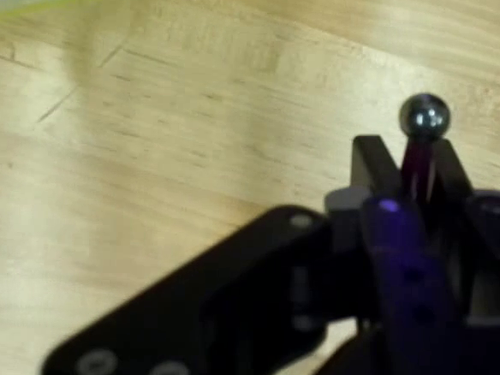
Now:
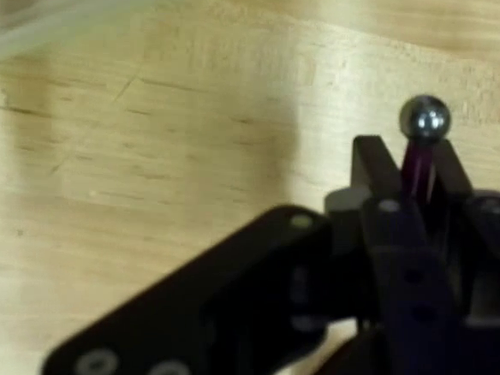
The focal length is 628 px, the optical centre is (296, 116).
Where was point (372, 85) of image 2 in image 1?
[328, 79]
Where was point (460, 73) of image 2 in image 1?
[410, 78]
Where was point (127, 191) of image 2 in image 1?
[102, 143]
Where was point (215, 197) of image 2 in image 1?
[177, 158]
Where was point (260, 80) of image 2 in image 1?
[228, 62]
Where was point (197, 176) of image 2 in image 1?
[163, 138]
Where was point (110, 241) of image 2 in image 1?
[84, 183]
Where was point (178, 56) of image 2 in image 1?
[159, 34]
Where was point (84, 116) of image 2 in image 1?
[74, 75]
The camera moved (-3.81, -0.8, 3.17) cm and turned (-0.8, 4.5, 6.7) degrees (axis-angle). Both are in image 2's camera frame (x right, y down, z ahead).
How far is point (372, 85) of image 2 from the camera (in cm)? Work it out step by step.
Same point in image 1: (328, 79)
Lens distortion: small
With the camera's turn undone = (328, 79) rotated by (0.8, -4.5, -6.7) degrees = (274, 70)
Shift in x = 274 - 372 = -98 px
Pixels from centre = 274 - 296 = -22 px
Depth = (focal length · move right - pixels from centre · move ahead) / shift = (628 · (-3.81) - (-22) · 3.17) / (-98) = (-2392.68 - (-69.74)) / (-98) = -2322.94 / (-98) = 23.7 cm
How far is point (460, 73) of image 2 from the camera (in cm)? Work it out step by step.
Same point in image 1: (410, 78)
Lens distortion: small
With the camera's turn undone = (410, 78) rotated by (0.8, -4.5, -6.7) degrees = (354, 60)
Shift in x = 354 - 460 = -106 px
Pixels from centre = 354 - 296 = 58 px
Depth = (focal length · move right - pixels from centre · move ahead) / shift = (628 · (-3.81) - 58 · 3.17) / (-106) = (-2392.68 - 183.86) / (-106) = -2576.54 / (-106) = 24.3 cm
